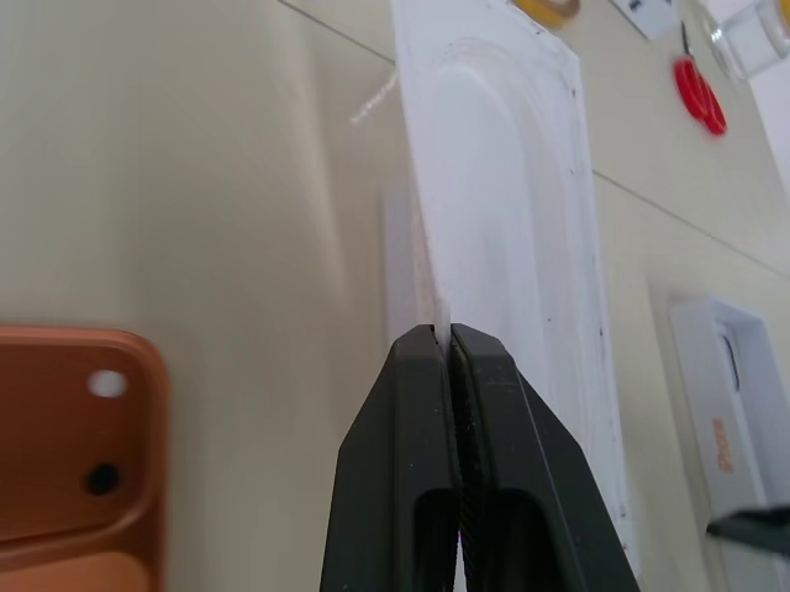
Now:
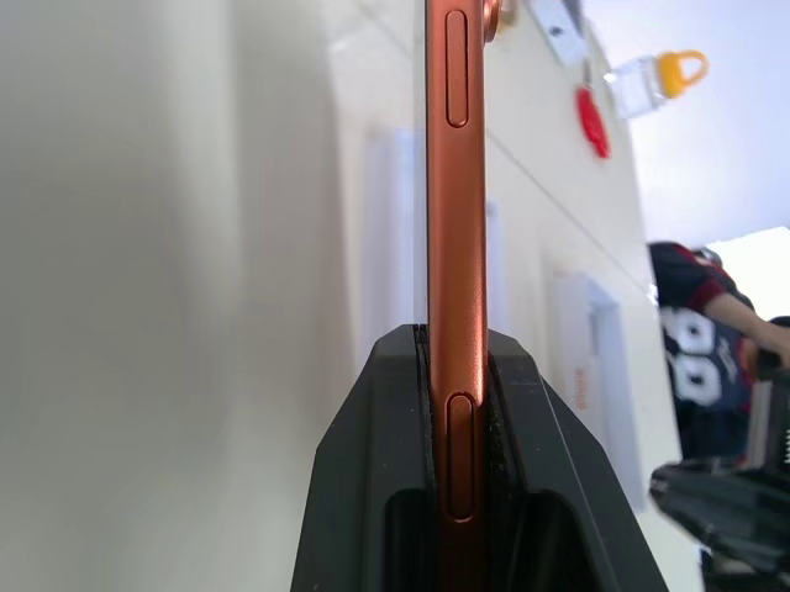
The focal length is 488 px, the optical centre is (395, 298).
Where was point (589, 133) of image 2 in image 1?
[697, 111]
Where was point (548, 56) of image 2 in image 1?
[633, 34]
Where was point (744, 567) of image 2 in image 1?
out of view
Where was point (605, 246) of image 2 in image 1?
[735, 242]
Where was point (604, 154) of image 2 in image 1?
[719, 131]
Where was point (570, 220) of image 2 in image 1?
[684, 225]
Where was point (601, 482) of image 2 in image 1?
on the gripper
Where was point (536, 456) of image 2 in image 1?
on the gripper
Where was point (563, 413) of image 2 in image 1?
on the gripper
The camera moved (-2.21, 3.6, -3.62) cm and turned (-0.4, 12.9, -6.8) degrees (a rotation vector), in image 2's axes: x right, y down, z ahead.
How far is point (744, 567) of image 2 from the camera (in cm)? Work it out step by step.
In image 1: out of view, so can't triangulate
Depth ~ 16.6 cm
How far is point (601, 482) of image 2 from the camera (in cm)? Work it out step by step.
In image 1: it moves with the camera, so can't triangulate
Depth ~ 6.1 cm
